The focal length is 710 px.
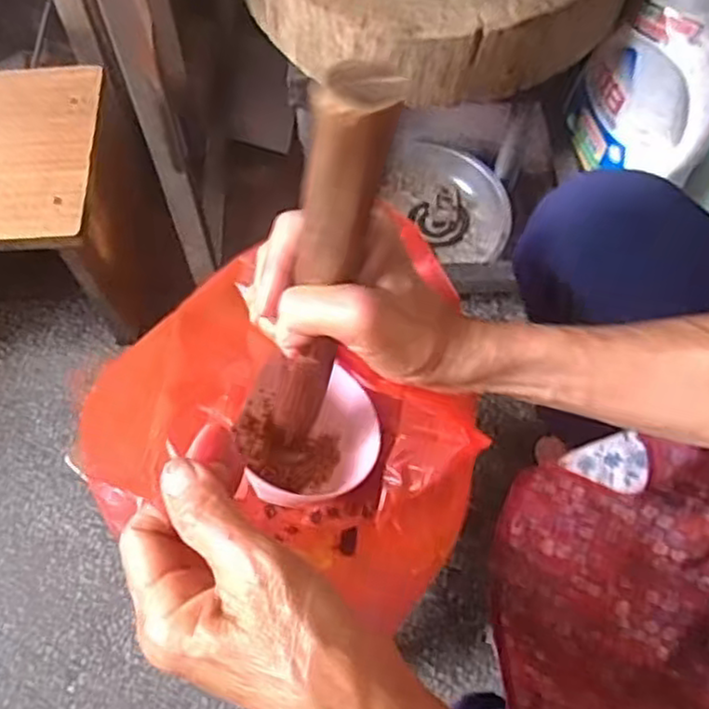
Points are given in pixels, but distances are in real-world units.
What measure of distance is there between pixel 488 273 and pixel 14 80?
1.647 ft

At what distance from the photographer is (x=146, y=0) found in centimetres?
63.6

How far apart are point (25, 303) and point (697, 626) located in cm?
71.3

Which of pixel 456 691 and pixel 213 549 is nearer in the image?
pixel 213 549

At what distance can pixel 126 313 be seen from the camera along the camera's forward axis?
2.328 ft

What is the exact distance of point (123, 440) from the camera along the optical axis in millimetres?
380

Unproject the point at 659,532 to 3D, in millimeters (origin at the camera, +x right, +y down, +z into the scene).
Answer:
(186, 111, 458)

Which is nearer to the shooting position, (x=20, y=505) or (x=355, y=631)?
(x=355, y=631)

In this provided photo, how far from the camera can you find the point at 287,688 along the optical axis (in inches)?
8.98

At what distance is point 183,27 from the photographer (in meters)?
0.89

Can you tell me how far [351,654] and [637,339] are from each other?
215 millimetres

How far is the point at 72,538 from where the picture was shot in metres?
0.67

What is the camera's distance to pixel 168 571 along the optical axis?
0.26 m

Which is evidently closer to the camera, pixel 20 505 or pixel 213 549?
pixel 213 549

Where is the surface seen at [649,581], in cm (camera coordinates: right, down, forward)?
(18.1, 14.2, 46.0)

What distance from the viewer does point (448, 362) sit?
0.35 m

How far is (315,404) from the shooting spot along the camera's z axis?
0.43 meters

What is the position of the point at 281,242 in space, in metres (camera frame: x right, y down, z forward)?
(-0.037, -0.053, 0.337)

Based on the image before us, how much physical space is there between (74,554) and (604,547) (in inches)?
18.74

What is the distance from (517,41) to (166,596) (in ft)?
1.78

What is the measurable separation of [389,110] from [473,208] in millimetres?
629
